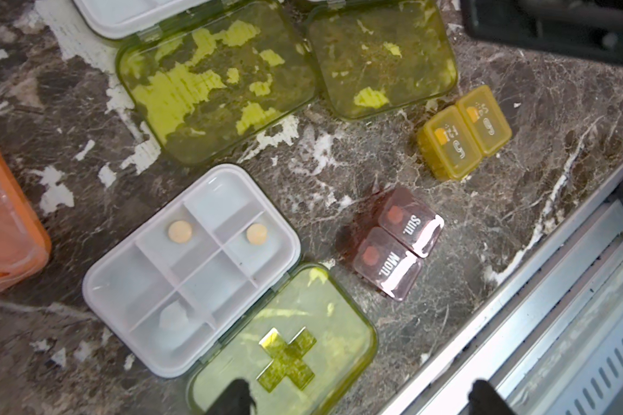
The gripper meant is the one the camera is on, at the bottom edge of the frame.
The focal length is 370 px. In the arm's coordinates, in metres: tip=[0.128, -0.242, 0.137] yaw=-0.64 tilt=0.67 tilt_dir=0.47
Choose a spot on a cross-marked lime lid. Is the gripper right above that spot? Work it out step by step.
Cross-marked lime lid: pixel (284, 364)
Spot straight below the gripper: (285, 311)
Offset right in the image ≈ 0.000 m
Offset up in the image ≈ -0.027 m
Image right, in the arm's axes = (cos(yaw), sin(yaw)) = (cos(-0.64), sin(-0.64)) = (0.802, -0.597)
Image up, in the arm's axes = (-sin(yaw), cos(yaw)) = (0.597, 0.802)
Move = offset right × image right + offset up × image up = 0.000 × (0.802, -0.597) + (-0.027) × (0.597, 0.802) = (-0.016, -0.022) m
Goal = tip + move = (0.128, -0.242) + (-0.016, -0.022) = (0.112, -0.264) m
Distance to move = √((-0.016)² + (-0.022)²) = 0.027 m
Lined up (within 0.02 m)? 0.027 ≥ 0.02, so no
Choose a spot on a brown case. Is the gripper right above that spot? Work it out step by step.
Brown case: pixel (394, 242)
Spot straight below the gripper: (285, 311)
Offset right in the image ≈ 0.061 m
Offset up in the image ≈ 0.038 m
Image right, in the arm's axes = (cos(yaw), sin(yaw)) = (cos(-0.64), sin(-0.64)) = (0.802, -0.597)
Image up, in the arm's axes = (-sin(yaw), cos(yaw)) = (0.597, 0.802)
Move = offset right × image right + offset up × image up = 0.061 × (0.802, -0.597) + 0.038 × (0.597, 0.802) = (0.072, -0.006) m
Goal = tip + move = (0.128, -0.242) + (0.072, -0.006) = (0.200, -0.248) m
Distance to move = √(0.072² + (-0.006)²) = 0.072 m
Lined up (within 0.02 m)? 0.072 ≥ 0.02, so no
